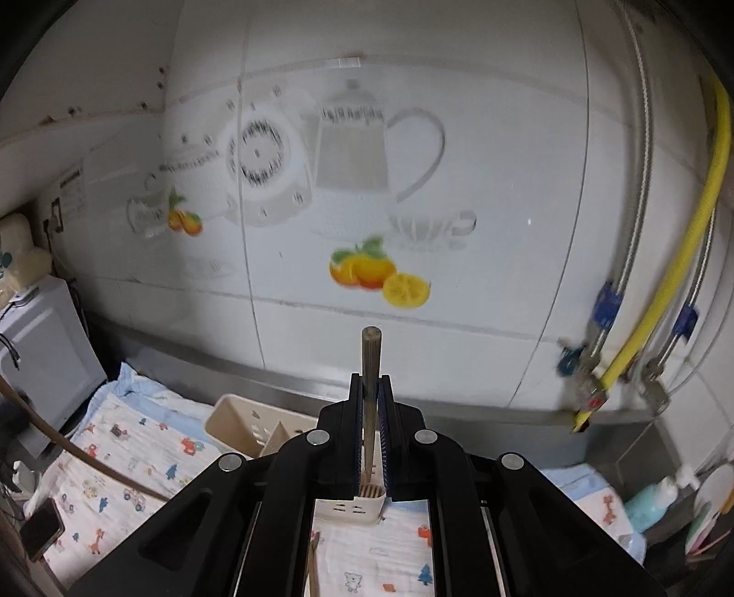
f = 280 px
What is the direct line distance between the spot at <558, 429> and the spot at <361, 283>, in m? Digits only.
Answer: 0.332
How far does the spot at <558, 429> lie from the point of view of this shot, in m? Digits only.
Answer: 0.299
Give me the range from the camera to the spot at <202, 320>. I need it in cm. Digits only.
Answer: 35.7
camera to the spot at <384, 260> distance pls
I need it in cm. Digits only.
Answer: 26.4
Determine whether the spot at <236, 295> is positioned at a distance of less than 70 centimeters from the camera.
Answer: Yes.
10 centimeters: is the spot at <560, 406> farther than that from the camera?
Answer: Yes.
